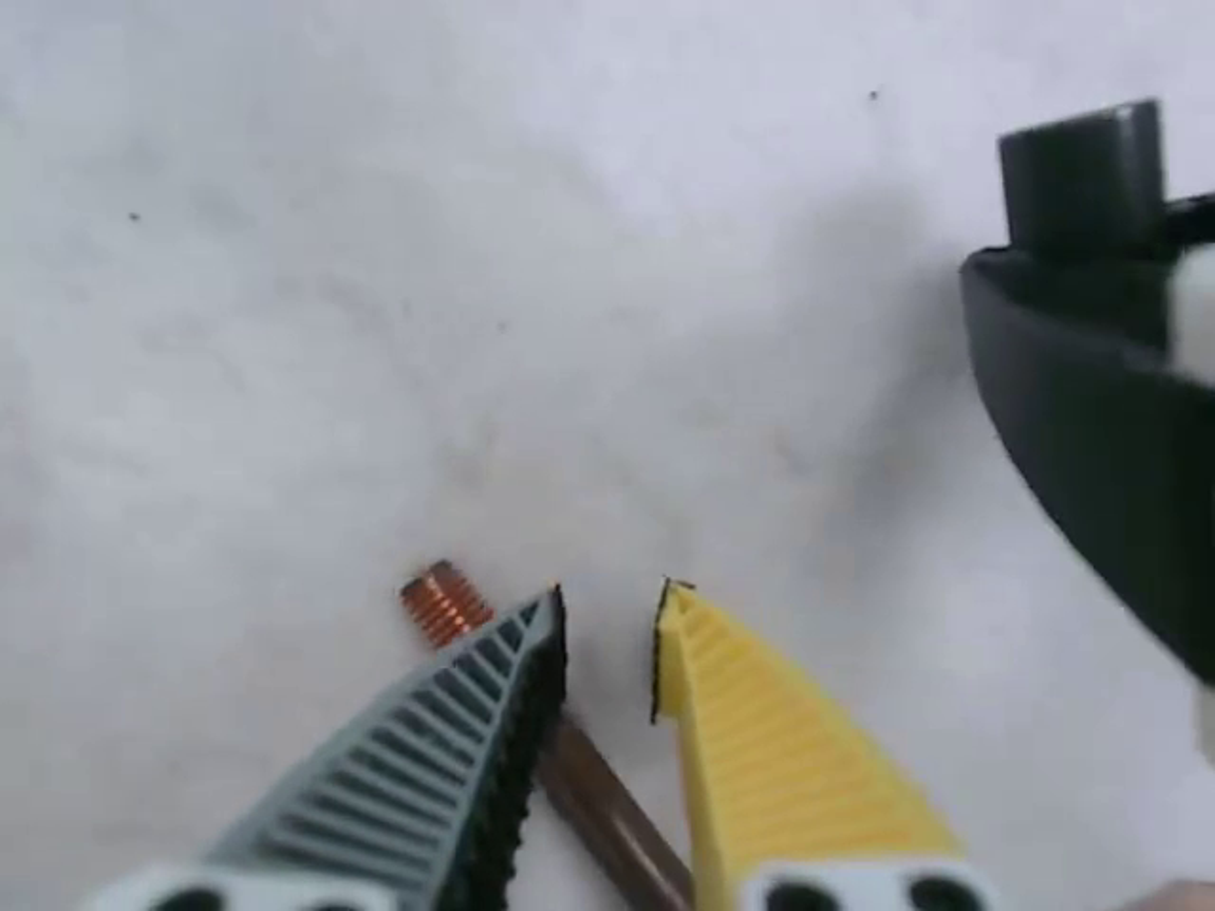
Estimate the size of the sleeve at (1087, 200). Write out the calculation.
True size ≈ 1.8 cm
Edges: (1076, 117), (1095, 256)
Size in the image = √((1095 - 1076)² + (256 - 117)²) = 140 px
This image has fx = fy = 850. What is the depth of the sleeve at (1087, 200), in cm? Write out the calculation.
Distance = focal length · true size / size in the image = 850 · 1.8 / 140 = 10.9 cm
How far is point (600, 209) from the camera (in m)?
0.145
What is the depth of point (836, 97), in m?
0.148
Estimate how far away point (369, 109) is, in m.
0.141
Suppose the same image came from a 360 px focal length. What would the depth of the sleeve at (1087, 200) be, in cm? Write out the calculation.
Distance = focal length · true size / size in the image = 360 · 1.8 / 140 = 4.6 cm
